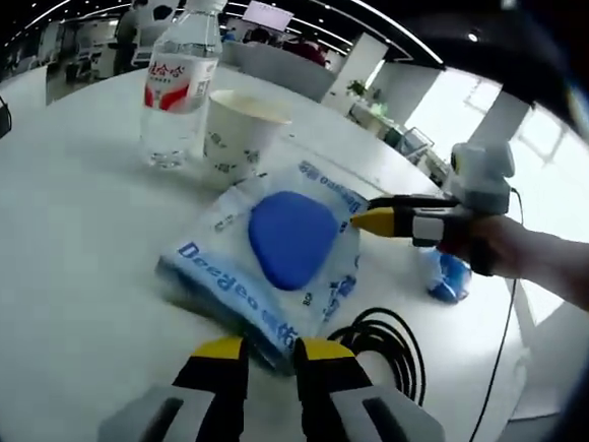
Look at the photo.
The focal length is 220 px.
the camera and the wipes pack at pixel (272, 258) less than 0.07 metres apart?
nope

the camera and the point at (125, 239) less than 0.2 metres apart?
yep

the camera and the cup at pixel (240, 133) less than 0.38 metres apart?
yep

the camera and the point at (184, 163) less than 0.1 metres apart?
nope

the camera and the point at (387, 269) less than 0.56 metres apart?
yep

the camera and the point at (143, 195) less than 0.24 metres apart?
yep

